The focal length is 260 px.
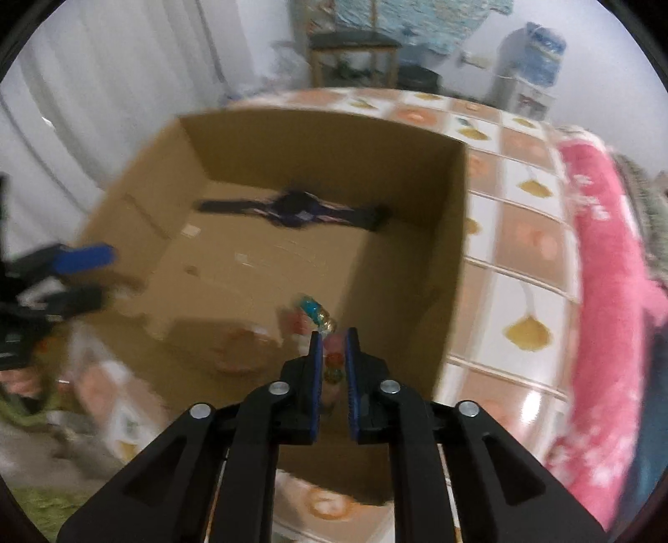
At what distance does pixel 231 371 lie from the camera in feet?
0.644

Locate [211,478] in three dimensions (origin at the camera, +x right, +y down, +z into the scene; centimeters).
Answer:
(-3.3, 5.6, 4.9)

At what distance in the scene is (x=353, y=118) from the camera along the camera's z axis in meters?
0.168

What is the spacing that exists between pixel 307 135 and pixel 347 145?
0.037 m

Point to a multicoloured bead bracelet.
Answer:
(332,361)

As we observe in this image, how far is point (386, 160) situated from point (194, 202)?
0.238m

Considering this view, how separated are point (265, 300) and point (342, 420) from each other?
12.1 cm

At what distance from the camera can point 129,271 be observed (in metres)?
0.216

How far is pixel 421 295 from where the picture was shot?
203 mm

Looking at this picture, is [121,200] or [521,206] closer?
[121,200]

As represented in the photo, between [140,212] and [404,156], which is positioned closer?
[404,156]

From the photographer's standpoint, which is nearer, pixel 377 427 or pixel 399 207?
pixel 377 427

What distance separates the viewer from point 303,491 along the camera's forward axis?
0.153 meters

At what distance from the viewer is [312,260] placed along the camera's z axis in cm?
23.7

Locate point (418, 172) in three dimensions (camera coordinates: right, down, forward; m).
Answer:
(0.071, -0.084, 0.187)

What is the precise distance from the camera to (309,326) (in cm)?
21.0

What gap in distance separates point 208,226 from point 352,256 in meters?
0.167

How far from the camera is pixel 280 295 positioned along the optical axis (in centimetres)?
22.5
